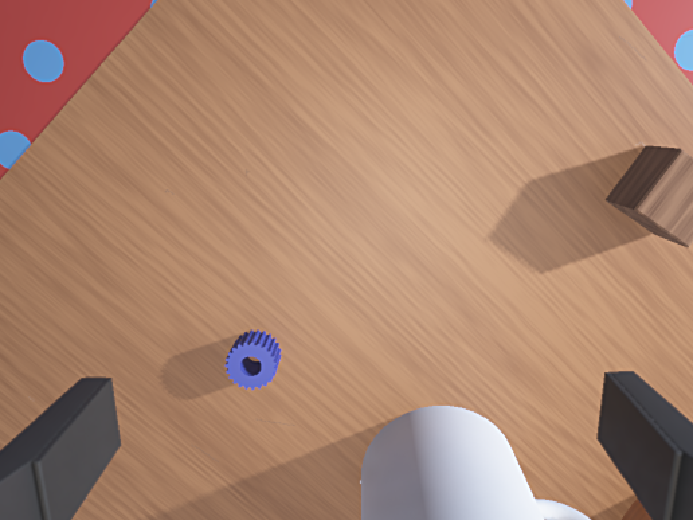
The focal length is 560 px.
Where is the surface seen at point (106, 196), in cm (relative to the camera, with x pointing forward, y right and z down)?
(28.7, -12.0, -3.2)

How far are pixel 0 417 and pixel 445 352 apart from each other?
0.807ft

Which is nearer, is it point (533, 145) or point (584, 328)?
point (533, 145)

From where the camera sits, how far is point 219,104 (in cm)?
27.4

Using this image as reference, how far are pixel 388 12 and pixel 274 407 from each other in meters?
0.213

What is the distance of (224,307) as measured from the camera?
299 mm

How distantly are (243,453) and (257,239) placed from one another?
12.3 cm

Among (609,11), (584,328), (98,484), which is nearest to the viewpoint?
(609,11)

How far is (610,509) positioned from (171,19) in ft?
1.165

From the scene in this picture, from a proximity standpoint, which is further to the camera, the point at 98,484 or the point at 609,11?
the point at 98,484

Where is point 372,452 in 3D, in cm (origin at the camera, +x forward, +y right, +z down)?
(30.6, 1.4, 10.4)

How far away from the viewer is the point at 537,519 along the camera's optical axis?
9.52 inches

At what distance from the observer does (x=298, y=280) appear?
295mm

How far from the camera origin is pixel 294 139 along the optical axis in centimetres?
27.7

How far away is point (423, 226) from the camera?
0.940 ft

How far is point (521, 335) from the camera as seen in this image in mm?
300

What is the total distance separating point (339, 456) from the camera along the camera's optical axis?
320mm

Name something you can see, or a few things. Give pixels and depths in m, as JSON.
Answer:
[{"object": "block", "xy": [669, 194], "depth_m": 0.247}, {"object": "mug", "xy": [459, 492], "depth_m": 0.239}, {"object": "gear", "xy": [250, 367], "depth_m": 0.298}]
